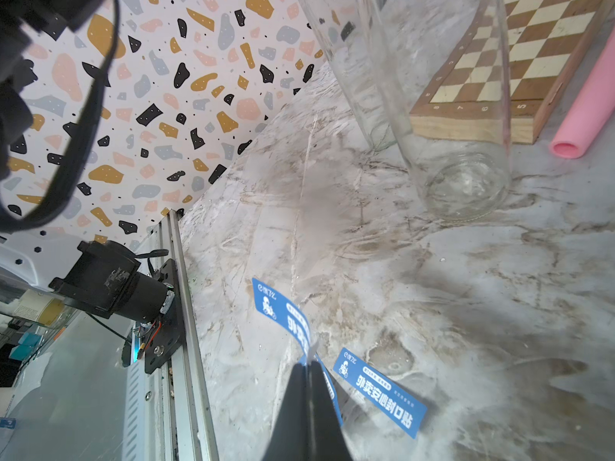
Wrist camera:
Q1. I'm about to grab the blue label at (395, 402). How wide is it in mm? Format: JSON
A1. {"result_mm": 20}

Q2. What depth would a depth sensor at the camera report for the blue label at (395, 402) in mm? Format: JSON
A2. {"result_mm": 182}

